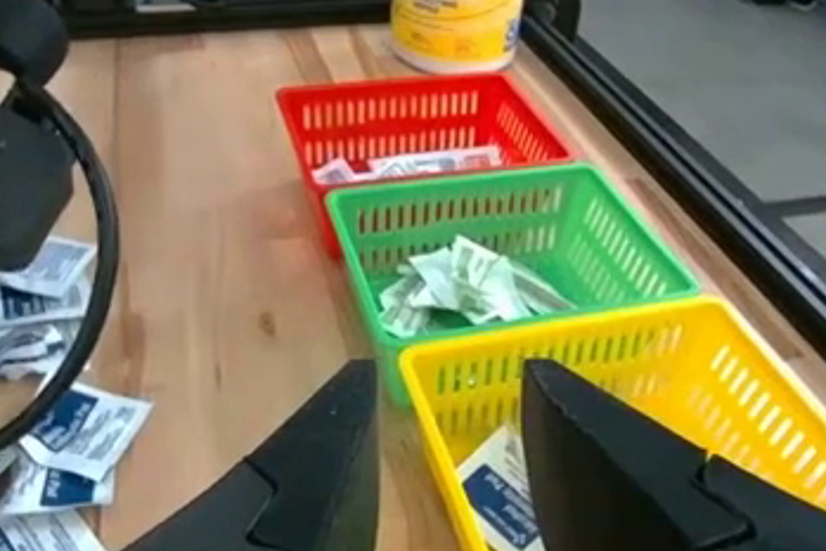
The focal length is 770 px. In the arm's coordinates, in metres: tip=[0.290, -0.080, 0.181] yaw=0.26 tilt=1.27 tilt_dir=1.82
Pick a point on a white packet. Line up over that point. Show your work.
White packet: at (79, 441)
Spot straight below the gripper: below the picture
Error right in the picture ≈ -0.140 m
Error up in the picture ≈ 0.136 m
Picture right, in the arm's axes = (cos(yaw), sin(yaw)) = (cos(0.26), sin(0.26)) = (0.966, 0.257)
Picture up, in the arm's axes = (-sin(yaw), cos(yaw)) = (-0.257, 0.966)
Move = error right × picture right + error up × picture up = -0.140 × (0.966, 0.257) + 0.136 × (-0.257, 0.966) = (-0.170, 0.095) m
Goal = tip + move = (0.290, -0.080) + (-0.170, 0.095) = (0.120, 0.015) m
Length of the move = √((-0.170)² + 0.095²) = 0.195 m
Lined up before moving (within 0.02 m)? 0.195 ≥ 0.02, so no
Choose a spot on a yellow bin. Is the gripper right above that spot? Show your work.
Yellow bin: at (673, 355)
Spot straight below the gripper: below the picture
Error right in the picture ≈ 0.122 m
Error up in the picture ≈ 0.182 m
Picture right, in the arm's axes = (cos(yaw), sin(yaw)) = (cos(0.26), sin(0.26)) = (0.966, 0.257)
Picture up, in the arm's axes = (-sin(yaw), cos(yaw)) = (-0.257, 0.966)
Move = error right × picture right + error up × picture up = 0.122 × (0.966, 0.257) + 0.182 × (-0.257, 0.966) = (0.071, 0.207) m
Goal = tip + move = (0.290, -0.080) + (0.071, 0.207) = (0.361, 0.127) m
Length of the move = √(0.071² + 0.207²) = 0.219 m
Lined up (within 0.02 m)? 0.219 ≥ 0.02, so no
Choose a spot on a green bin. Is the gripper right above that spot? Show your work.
Green bin: at (547, 214)
Spot straight below the gripper: below the picture
Error right in the picture ≈ 0.079 m
Error up in the picture ≈ 0.287 m
Picture right, in the arm's axes = (cos(yaw), sin(yaw)) = (cos(0.26), sin(0.26)) = (0.966, 0.257)
Picture up, in the arm's axes = (-sin(yaw), cos(yaw)) = (-0.257, 0.966)
Move = error right × picture right + error up × picture up = 0.079 × (0.966, 0.257) + 0.287 × (-0.257, 0.966) = (0.003, 0.298) m
Goal = tip + move = (0.290, -0.080) + (0.003, 0.298) = (0.293, 0.218) m
Length of the move = √(0.003² + 0.298²) = 0.298 m
Lined up (within 0.02 m)? 0.298 ≥ 0.02, so no
